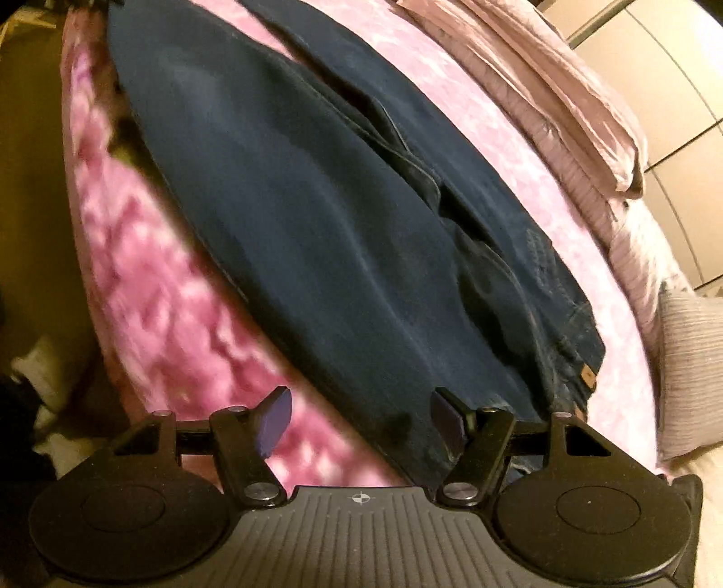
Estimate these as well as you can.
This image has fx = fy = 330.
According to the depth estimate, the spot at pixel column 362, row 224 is 23 cm from the camera.
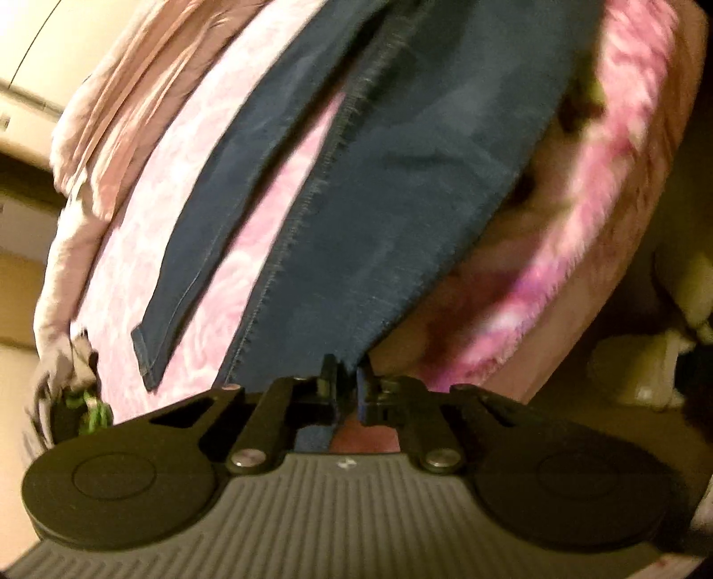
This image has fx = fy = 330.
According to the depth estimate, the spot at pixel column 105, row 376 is 48 cm from the camera.
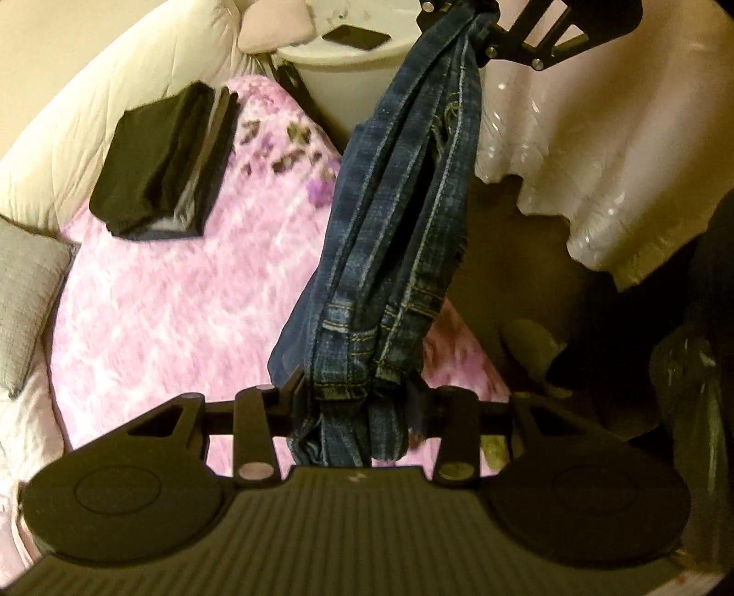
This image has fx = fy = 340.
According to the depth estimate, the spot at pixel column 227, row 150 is 58 cm from the camera.
